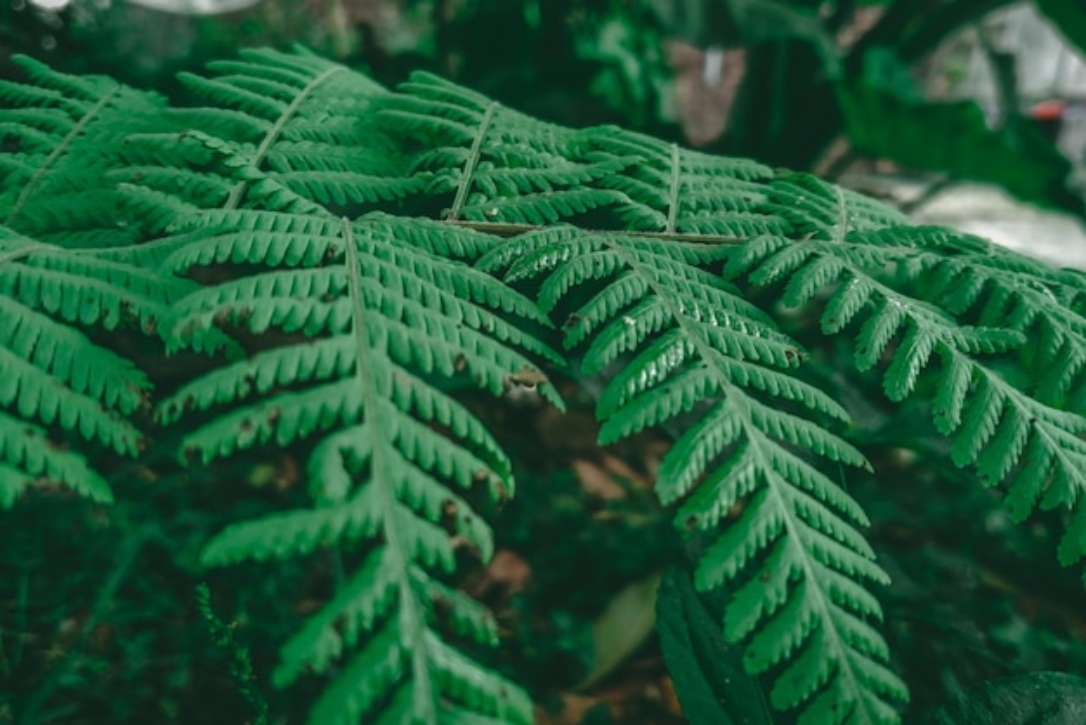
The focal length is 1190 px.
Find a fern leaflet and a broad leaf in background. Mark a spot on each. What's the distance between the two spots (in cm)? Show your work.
Fern leaflet: at (731, 457), depth ≈ 40.0 cm
Broad leaf in background: at (958, 143), depth ≈ 86.0 cm
Offset in the image plane ≈ 30.3 cm
Depth offset = 86.0 - 40.0 = 46.0 cm
Distance = √(offset in the image plane² + depth offset²) = √(30.3² + 46.0²) = 55.1 cm
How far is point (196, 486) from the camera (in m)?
0.719
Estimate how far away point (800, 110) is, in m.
1.084
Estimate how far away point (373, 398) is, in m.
0.372
